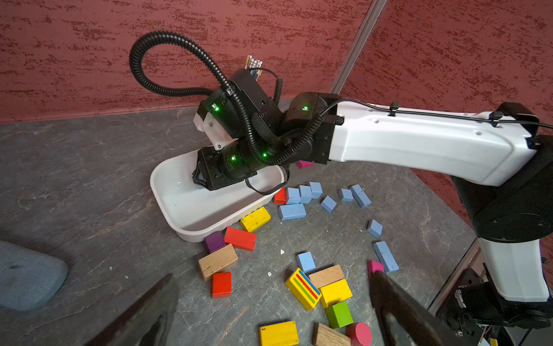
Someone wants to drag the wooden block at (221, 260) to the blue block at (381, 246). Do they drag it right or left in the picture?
Right
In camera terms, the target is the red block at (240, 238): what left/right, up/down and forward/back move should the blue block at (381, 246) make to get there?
0.314 metres to the left; 0.043 metres up; 0.076 metres back
